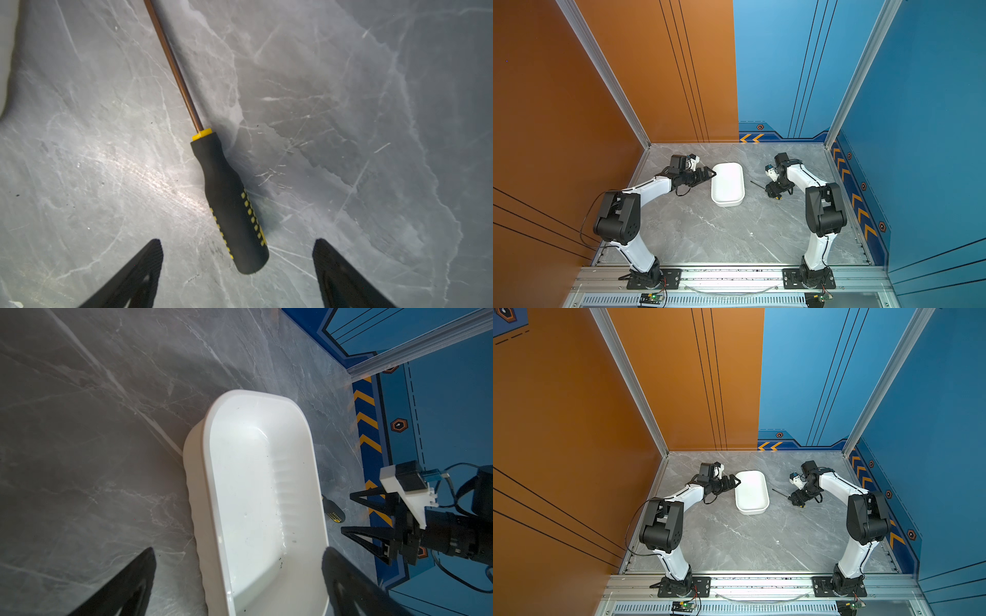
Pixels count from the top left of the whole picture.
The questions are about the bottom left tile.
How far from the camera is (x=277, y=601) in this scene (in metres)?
0.223

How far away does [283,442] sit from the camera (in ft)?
0.833

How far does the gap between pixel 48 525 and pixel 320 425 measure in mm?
443

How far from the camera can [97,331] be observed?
0.141m

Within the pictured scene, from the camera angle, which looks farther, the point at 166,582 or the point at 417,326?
the point at 417,326

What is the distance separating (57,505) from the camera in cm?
11.6

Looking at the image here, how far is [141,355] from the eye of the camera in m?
0.161

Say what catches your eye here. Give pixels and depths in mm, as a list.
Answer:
- bin (210,457): 128 mm

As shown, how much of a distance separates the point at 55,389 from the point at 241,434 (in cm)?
17.2

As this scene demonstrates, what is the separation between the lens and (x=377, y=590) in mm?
66

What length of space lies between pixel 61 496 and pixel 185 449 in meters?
0.091

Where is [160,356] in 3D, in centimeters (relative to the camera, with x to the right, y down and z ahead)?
(-8.2, -9.7, 17.3)

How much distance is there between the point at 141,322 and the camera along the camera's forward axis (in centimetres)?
16.4

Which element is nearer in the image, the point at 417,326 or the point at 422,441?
the point at 417,326

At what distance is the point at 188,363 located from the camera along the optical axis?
19.2 cm

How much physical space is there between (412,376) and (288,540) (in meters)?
0.698

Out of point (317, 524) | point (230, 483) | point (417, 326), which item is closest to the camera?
point (230, 483)

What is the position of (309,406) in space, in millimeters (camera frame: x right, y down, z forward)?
(146, -109, 376)
